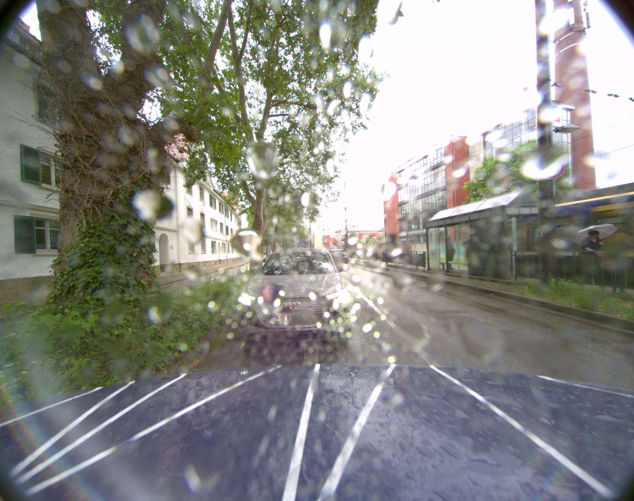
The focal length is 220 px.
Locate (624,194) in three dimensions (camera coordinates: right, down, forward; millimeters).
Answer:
(9452, -1795, 6867)

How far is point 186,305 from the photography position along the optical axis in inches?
242

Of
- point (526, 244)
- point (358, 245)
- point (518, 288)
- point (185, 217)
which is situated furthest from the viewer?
point (358, 245)

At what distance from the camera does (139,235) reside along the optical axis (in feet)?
11.1

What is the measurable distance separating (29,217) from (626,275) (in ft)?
64.1

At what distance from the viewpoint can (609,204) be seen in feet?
23.0

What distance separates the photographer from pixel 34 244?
9.38m

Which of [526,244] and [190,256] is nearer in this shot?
[526,244]

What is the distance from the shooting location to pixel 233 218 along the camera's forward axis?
43.2 metres

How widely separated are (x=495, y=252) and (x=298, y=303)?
822 centimetres

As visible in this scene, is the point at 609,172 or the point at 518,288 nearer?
the point at 609,172

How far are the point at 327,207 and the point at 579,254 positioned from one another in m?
14.8

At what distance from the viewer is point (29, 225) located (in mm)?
9203

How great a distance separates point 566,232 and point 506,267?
2870mm

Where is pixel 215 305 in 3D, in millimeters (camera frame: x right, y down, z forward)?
(-2630, 1352, 5689)

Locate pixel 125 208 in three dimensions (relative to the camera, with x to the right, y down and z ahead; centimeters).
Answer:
(-271, -63, 313)

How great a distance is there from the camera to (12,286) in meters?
8.61

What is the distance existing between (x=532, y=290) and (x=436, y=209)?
33373mm

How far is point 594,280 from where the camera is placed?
5.52 m

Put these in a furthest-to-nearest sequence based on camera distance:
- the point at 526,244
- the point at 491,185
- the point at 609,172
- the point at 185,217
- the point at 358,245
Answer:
1. the point at 358,245
2. the point at 491,185
3. the point at 185,217
4. the point at 526,244
5. the point at 609,172

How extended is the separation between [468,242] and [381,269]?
7528 mm

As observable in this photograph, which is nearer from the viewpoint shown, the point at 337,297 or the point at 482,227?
the point at 337,297

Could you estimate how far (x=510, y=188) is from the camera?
78.9 feet
